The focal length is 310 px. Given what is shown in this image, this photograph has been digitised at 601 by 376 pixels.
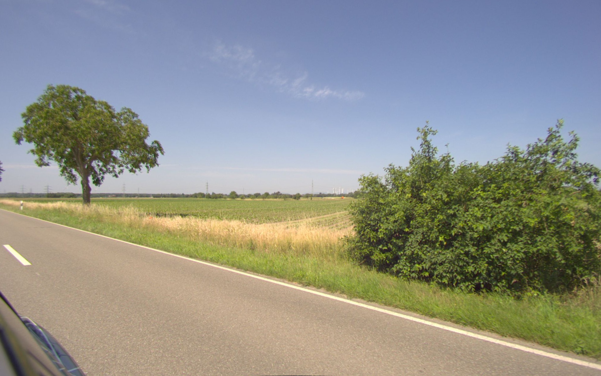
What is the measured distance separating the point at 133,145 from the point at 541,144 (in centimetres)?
3327

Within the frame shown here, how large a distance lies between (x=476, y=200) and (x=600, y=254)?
180 cm

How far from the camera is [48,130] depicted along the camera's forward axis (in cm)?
2076

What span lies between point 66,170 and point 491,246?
36.5 m

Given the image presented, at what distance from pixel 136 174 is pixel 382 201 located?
3008 centimetres

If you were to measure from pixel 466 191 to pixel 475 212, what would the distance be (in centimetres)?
68

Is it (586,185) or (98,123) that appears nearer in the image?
(586,185)

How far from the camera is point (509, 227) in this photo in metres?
4.71

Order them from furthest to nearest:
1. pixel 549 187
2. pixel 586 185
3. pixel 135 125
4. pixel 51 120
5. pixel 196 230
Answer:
pixel 135 125 → pixel 51 120 → pixel 196 230 → pixel 549 187 → pixel 586 185

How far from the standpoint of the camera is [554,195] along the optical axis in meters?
4.34

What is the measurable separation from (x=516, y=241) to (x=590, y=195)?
4.12 feet

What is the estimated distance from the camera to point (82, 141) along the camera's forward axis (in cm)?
2490

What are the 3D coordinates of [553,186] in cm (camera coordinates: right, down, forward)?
(389, -1, 471)

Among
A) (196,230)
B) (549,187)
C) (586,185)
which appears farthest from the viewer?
(196,230)

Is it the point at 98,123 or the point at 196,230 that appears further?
the point at 98,123

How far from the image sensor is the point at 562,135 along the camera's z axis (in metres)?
5.42

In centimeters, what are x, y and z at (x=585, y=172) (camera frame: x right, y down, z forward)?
(423, -21, 457)

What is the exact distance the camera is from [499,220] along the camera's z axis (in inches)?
185

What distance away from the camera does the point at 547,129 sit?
18.1 ft

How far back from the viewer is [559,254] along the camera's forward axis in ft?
14.8

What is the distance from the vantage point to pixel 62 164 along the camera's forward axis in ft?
101

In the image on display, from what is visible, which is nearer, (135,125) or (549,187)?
(549,187)

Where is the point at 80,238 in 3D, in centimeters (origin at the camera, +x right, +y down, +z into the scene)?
(-778, 182, 1129)
